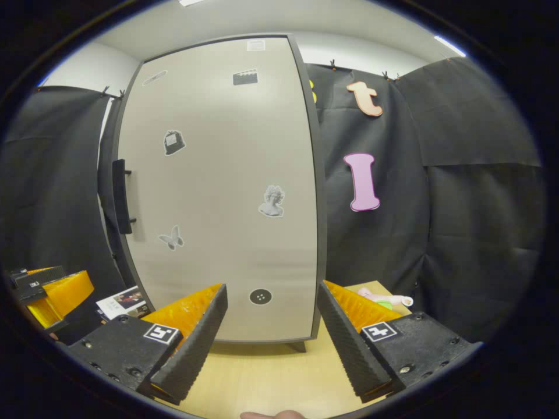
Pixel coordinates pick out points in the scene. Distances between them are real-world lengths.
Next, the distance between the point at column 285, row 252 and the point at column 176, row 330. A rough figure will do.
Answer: 0.25 m
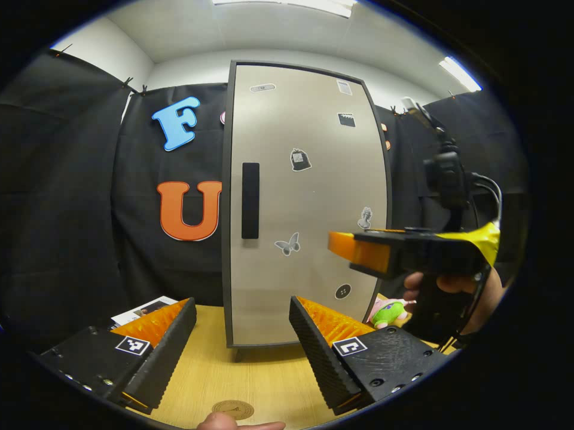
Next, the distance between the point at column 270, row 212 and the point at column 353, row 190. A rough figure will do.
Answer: 0.18 m
